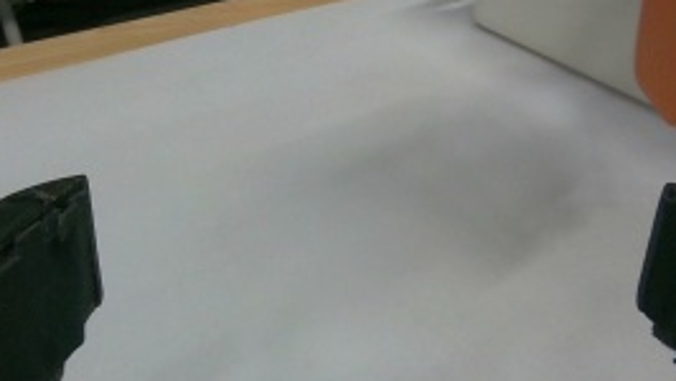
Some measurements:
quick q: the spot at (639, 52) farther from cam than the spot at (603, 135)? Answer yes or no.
no
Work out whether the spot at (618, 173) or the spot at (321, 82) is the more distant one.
spot at (321, 82)
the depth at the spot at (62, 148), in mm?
302
